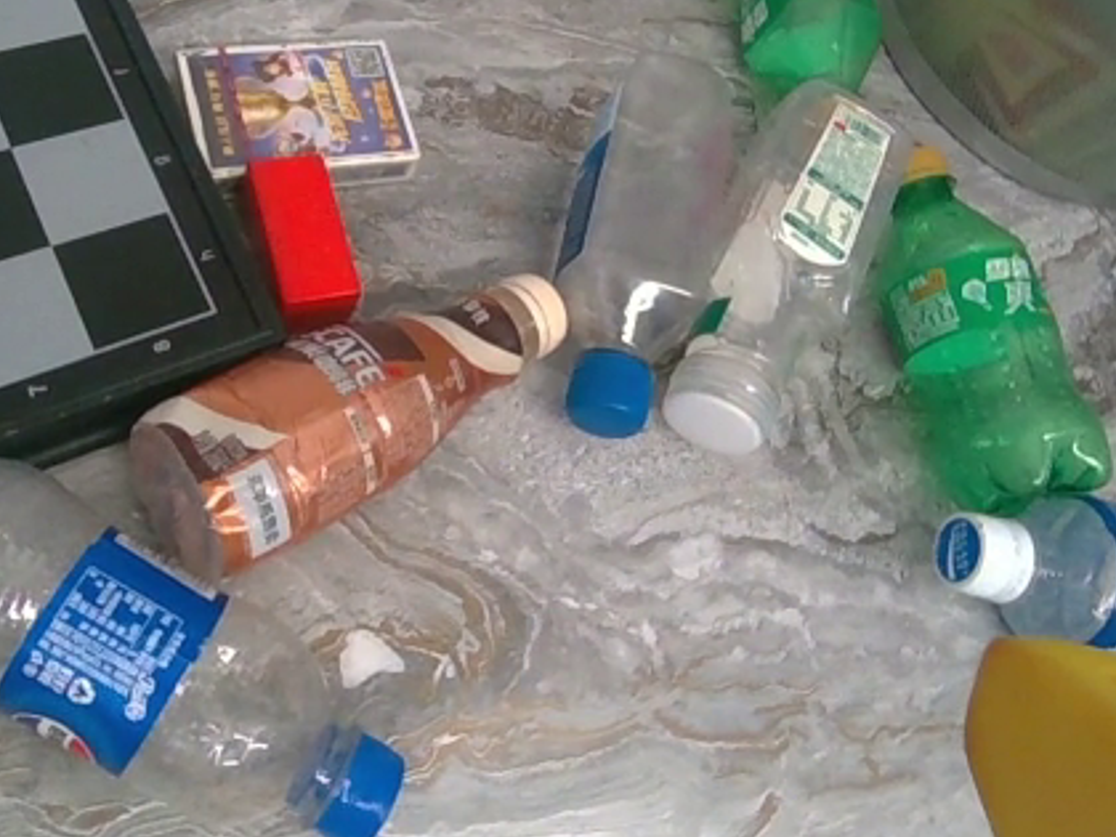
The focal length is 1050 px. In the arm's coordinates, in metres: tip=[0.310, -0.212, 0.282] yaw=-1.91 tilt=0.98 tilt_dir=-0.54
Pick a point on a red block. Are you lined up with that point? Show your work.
Red block: at (304, 240)
Going straight down, the gripper lands at: (206, 828)
Error right in the picture ≈ 0.013 m
Error up in the picture ≈ 0.190 m
Picture right, in the arm's axes = (cos(yaw), sin(yaw)) = (cos(-1.91), sin(-1.91)) = (-0.333, -0.943)
Picture up, in the arm's axes = (-sin(yaw), cos(yaw)) = (0.943, -0.333)
Move = error right × picture right + error up × picture up = 0.013 × (-0.333, -0.943) + 0.190 × (0.943, -0.333) = (0.175, -0.076) m
Goal = tip + move = (0.310, -0.212) + (0.175, -0.076) = (0.485, -0.288) m
Length of the move = √(0.175² + (-0.076)²) = 0.191 m
Lined up (within 0.02 m)? 0.191 ≥ 0.02, so no
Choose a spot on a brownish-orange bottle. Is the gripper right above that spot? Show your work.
Brownish-orange bottle: at (322, 431)
Going straight down, the gripper lands at: (206, 828)
Error right in the picture ≈ 0.020 m
Error up in the picture ≈ 0.107 m
Picture right, in the arm's axes = (cos(yaw), sin(yaw)) = (cos(-1.91), sin(-1.91)) = (-0.333, -0.943)
Picture up, in the arm's axes = (-sin(yaw), cos(yaw)) = (0.943, -0.333)
Move = error right × picture right + error up × picture up = 0.020 × (-0.333, -0.943) + 0.107 × (0.943, -0.333) = (0.094, -0.054) m
Goal = tip + move = (0.310, -0.212) + (0.094, -0.054) = (0.404, -0.266) m
Length of the move = √(0.094² + (-0.054)²) = 0.108 m
Lined up (within 0.02 m)? 0.108 ≥ 0.02, so no
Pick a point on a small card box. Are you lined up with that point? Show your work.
Small card box: at (304, 107)
Going straight down, the gripper lands at: (206, 828)
Error right in the picture ≈ 0.011 m
Error up in the picture ≈ 0.258 m
Picture right, in the arm's axes = (cos(yaw), sin(yaw)) = (cos(-1.91), sin(-1.91)) = (-0.333, -0.943)
Picture up, in the arm's axes = (-sin(yaw), cos(yaw)) = (0.943, -0.333)
Move = error right × picture right + error up × picture up = 0.011 × (-0.333, -0.943) + 0.258 × (0.943, -0.333) = (0.240, -0.096) m
Goal = tip + move = (0.310, -0.212) + (0.240, -0.096) = (0.550, -0.308) m
Length of the move = √(0.240² + (-0.096)²) = 0.258 m
Lined up (within 0.02 m)? 0.258 ≥ 0.02, so no
